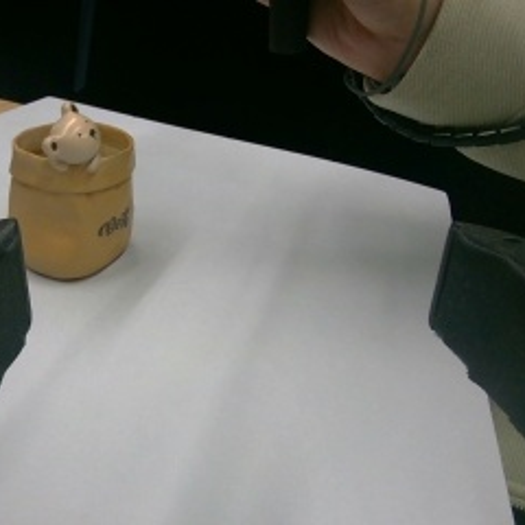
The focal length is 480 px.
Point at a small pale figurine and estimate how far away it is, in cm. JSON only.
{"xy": [73, 141], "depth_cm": 25.0}
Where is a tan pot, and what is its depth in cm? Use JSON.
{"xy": [73, 202], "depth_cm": 27.7}
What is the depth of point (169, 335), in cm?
27.3
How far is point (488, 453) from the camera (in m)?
0.229
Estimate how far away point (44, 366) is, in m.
0.242
